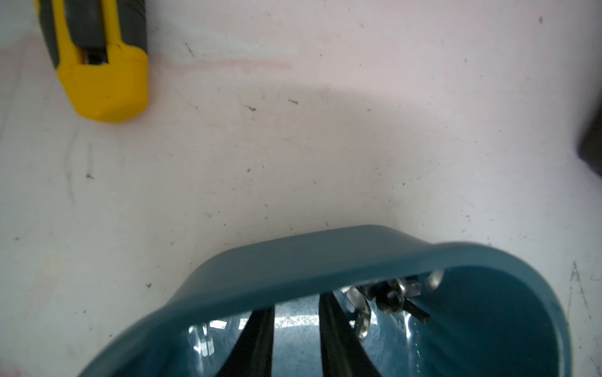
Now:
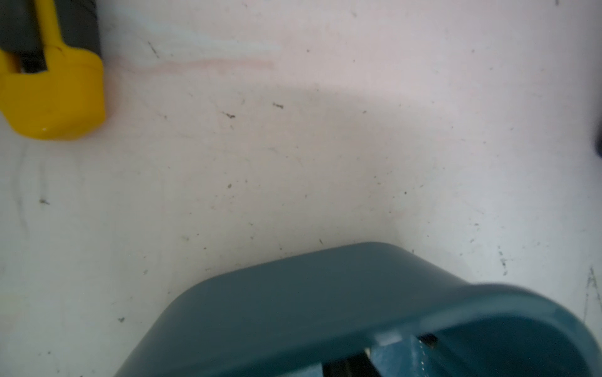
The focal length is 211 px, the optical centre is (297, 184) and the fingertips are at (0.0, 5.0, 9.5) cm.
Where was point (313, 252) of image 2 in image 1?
[319, 231]
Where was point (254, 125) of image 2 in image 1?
[272, 118]
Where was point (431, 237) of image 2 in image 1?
[427, 225]
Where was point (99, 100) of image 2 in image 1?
[145, 89]
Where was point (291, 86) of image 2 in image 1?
[305, 85]
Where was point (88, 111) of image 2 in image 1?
[136, 98]
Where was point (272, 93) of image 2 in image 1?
[289, 90]
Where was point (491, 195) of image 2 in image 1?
[481, 190]
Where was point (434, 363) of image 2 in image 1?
[427, 342]
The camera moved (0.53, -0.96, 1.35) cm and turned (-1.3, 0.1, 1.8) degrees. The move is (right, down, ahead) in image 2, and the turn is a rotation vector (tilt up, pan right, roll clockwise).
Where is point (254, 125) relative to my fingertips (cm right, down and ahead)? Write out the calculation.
In image 1: (272, 118)
Lens distortion: small
Without the rotation = (272, 118) rotated by (1.3, -0.1, -1.8) degrees = (269, 114)
Shift in x = 269 - 254 = 15 px
Pixels from centre = 269 - 297 = -28 px
Depth = (focal length · move right - pixels from centre · move ahead) / shift = (211 · 0.53 - (-28) · 1.35) / 15 = (111.83 - (-37.8)) / 15 = 149.63 / 15 = 10.0 cm
Right of the camera ≈ -2.0 cm
Down from the camera ≈ -2.6 cm
From the fingertips = (right, down, depth) - fingertips = (-2.0, -2.6, 10.0) - (0.0, 5.0, 9.5) = (-2.0, -7.6, 0.5) cm
Is that point where the fingertips would close? no
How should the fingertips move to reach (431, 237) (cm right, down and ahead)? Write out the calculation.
In image 1: (427, 225)
Lens distortion: small
Without the rotation = (427, 225) rotated by (1.3, -0.1, -1.8) degrees = (427, 216)
Shift in y = 216 - 237 = -21 px
Pixels from centre = 216 - 184 = 32 px
Depth = (focal length · move down - pixels from centre · move ahead) / shift = (211 · (-0.96) - 32 · 1.35) / (-21) = (-202.56 - 43.2) / (-21) = -245.76 / (-21) = 11.7 cm
Right of the camera ≈ 7.5 cm
Down from the camera ≈ 2.7 cm
From the fingertips = (right, down, depth) - fingertips = (7.5, 2.7, 11.7) - (0.0, 5.0, 9.5) = (7.5, -2.3, 2.2) cm
Is that point where the fingertips would close? no
